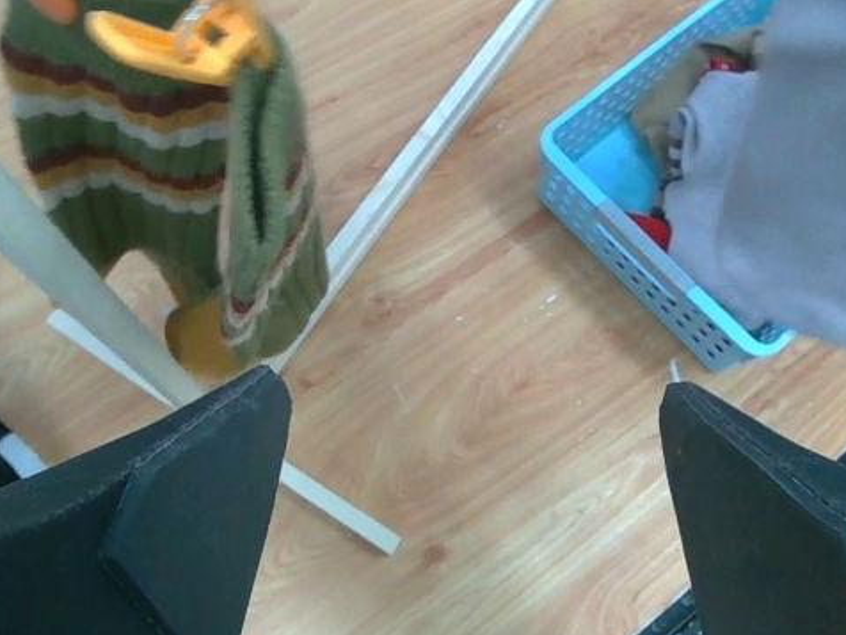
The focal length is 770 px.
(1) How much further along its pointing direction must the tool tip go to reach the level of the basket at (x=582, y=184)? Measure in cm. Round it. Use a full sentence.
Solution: In the gripper's forward direction, the gap from the tips to the basket at (x=582, y=184) measures 30 centimeters.
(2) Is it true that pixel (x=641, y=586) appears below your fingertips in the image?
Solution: Yes.
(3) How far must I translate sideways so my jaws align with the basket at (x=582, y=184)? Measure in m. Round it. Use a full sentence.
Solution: For the fingers to line up with the basket at (x=582, y=184), the hand should shift 0.07 meters to the right.
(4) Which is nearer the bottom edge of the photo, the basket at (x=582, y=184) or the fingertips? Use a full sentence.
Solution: The fingertips are closer to the bottom edge than the basket at (x=582, y=184).
